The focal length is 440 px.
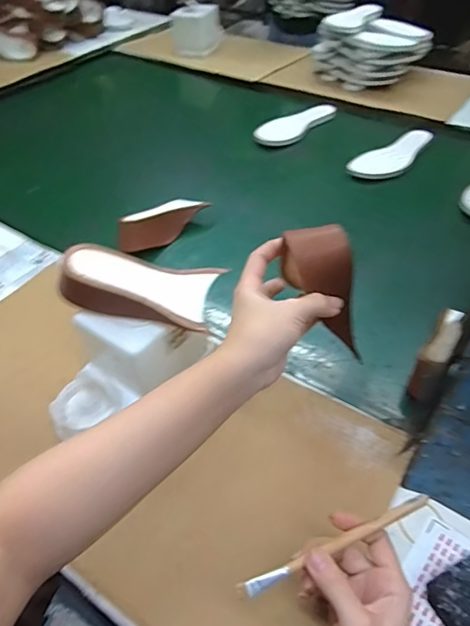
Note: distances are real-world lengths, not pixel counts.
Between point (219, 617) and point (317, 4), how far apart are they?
1.550 m

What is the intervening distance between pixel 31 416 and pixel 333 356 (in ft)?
1.234

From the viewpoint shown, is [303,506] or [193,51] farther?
[193,51]

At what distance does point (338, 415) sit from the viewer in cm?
48.6

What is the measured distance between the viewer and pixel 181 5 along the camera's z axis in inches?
53.78

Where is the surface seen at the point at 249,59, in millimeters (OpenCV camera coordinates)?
(47, -796, 1461)

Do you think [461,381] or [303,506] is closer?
[461,381]

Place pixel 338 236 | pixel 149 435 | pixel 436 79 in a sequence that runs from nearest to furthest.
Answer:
pixel 149 435, pixel 338 236, pixel 436 79

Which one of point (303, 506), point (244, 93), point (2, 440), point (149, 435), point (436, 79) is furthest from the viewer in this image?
point (244, 93)

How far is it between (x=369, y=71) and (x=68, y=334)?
958 millimetres

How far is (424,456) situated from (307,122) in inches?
33.94

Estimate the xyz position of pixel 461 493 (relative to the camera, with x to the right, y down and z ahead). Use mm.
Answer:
(205, 164, 388)

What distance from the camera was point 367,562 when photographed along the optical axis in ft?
1.085

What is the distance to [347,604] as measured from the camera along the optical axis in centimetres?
29.0

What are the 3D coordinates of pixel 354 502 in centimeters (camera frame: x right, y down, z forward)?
(11.4, 18.0, 40.8)

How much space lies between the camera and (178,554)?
392 mm

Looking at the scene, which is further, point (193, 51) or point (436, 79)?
point (193, 51)

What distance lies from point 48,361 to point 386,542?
1.480ft

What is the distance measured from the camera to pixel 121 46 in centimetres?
149.4

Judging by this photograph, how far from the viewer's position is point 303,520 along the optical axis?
40.0 cm

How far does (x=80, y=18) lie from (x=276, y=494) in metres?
1.520

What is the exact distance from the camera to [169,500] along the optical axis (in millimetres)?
423

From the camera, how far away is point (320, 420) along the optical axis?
48.1cm
